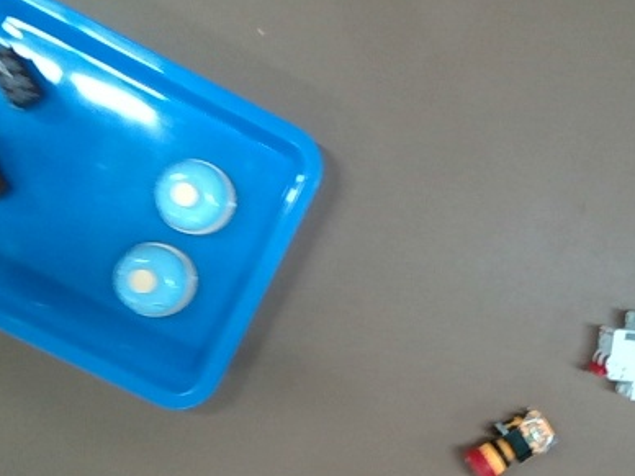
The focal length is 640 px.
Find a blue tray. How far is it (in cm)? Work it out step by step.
Location: (22, 260)
Opposite edges: (10, 333), (151, 52)
Size in pixels = √((151 − 10)² + (333 − 52)²) = 314 px
Physical size ≈ 26.2 cm
Distance from the camera = focal length × physical size ÷ size in pixels = 640 × 26.2 ÷ 314 = 53.4 cm
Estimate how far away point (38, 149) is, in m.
0.548
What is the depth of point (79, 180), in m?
0.551
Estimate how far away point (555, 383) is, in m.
0.587
